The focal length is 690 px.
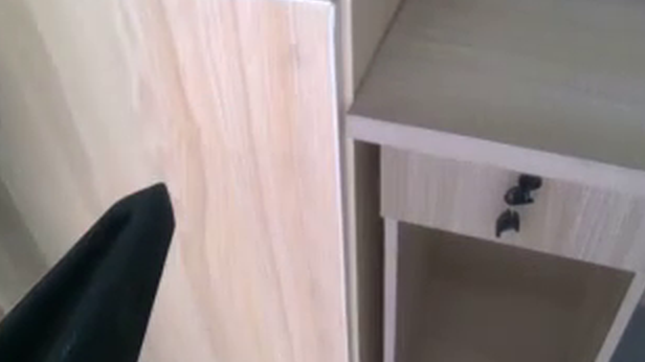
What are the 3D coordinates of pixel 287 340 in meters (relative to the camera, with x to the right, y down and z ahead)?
(-0.043, 0.204, 0.870)

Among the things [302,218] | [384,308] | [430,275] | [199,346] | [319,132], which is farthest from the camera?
[430,275]

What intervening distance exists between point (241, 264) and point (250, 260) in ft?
0.054

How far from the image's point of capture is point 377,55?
0.652 meters

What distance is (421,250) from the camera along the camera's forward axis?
890mm

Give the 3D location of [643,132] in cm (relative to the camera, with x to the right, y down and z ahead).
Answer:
(27.1, -4.0, 56.8)

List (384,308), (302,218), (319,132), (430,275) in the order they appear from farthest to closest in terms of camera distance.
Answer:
(430,275) > (384,308) > (302,218) > (319,132)

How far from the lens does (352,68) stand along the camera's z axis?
585 mm

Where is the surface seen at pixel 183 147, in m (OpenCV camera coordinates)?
(-0.134, -0.030, 0.685)

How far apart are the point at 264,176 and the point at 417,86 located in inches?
6.81

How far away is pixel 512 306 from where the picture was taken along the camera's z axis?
1.041 m

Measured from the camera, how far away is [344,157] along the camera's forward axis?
0.635 m

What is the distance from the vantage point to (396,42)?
0.666m

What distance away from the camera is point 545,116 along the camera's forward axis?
587 mm

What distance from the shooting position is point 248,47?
0.579m

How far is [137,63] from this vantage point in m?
0.631

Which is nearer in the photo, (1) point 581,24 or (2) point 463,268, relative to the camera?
(1) point 581,24

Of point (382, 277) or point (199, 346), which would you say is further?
point (199, 346)

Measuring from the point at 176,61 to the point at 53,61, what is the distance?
0.432ft

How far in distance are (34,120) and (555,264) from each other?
0.777 m

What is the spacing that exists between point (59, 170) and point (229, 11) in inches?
12.87

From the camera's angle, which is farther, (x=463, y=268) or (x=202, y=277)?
(x=463, y=268)

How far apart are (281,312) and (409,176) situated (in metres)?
0.289
